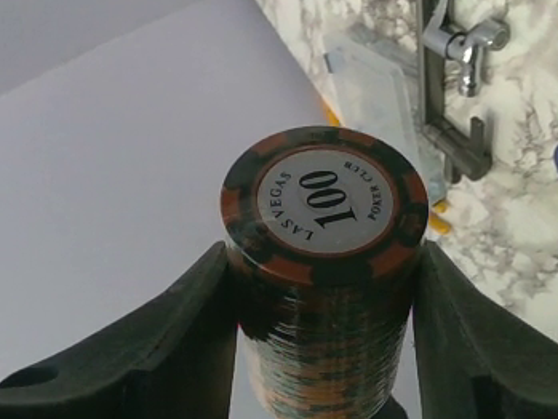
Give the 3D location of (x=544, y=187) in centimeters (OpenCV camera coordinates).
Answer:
(24.1, -1.9, 54.5)

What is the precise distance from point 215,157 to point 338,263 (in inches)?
33.38

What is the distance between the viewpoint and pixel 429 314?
122mm

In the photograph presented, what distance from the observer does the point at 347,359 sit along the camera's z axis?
0.13 m

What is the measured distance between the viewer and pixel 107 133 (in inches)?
37.28

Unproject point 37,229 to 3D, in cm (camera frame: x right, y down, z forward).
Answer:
(-32.7, 2.6, 90.4)

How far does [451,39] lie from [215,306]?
456 mm

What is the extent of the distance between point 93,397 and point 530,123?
512 millimetres

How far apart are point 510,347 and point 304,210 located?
0.05 meters

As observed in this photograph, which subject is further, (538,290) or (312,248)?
(538,290)

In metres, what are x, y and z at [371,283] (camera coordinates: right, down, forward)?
(0.016, 0.013, 0.107)

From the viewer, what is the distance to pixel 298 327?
0.12 metres

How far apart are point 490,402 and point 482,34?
460mm

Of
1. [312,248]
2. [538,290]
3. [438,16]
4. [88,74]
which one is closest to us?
[312,248]

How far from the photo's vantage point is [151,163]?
0.94m

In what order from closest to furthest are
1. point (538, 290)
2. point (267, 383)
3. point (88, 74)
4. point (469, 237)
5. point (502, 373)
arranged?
point (502, 373) → point (267, 383) → point (538, 290) → point (469, 237) → point (88, 74)

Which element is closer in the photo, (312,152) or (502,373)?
(502,373)

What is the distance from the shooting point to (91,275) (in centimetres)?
89.0

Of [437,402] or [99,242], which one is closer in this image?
[437,402]

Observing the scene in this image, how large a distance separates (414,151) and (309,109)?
1.083 ft

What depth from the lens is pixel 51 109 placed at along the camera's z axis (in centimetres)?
95.1

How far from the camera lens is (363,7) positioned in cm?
66.5

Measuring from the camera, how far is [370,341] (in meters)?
0.12
